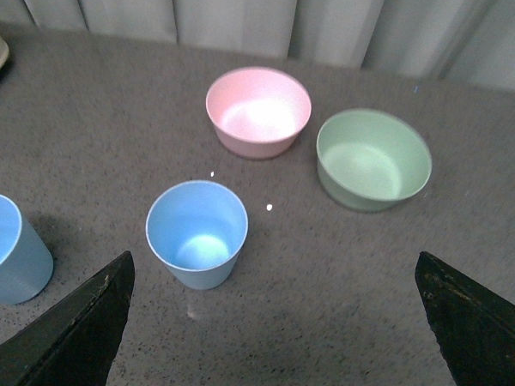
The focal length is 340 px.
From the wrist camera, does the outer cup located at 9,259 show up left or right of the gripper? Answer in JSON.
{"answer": "left"}

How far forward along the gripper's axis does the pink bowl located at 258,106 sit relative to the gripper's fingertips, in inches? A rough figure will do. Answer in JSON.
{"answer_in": 14}

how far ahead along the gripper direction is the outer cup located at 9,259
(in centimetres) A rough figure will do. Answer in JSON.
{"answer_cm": 10}

